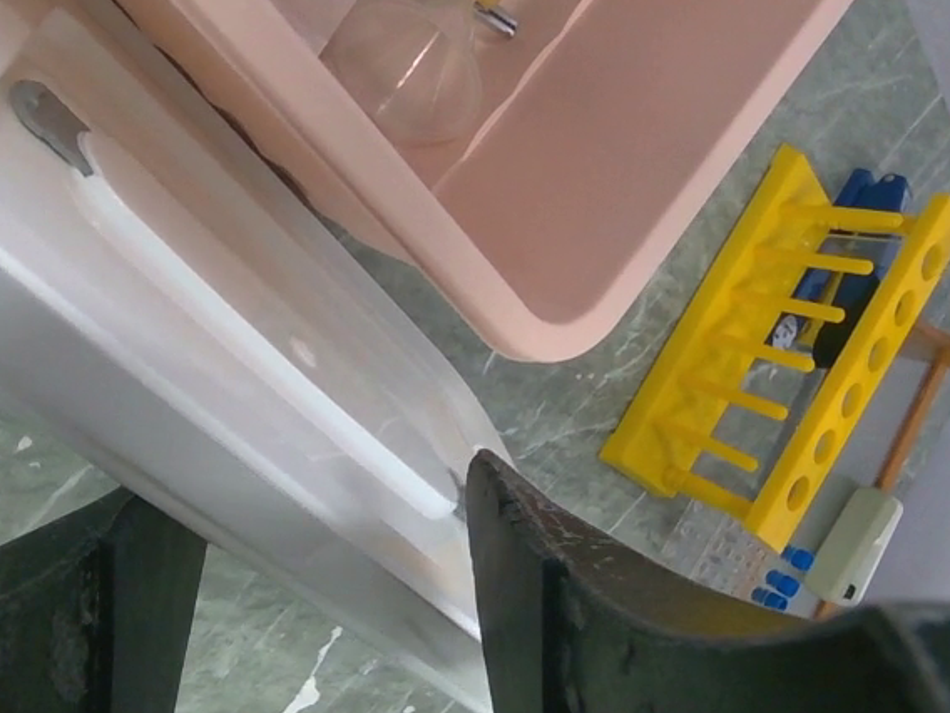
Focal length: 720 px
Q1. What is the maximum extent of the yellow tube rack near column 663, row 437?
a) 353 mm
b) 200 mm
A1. b

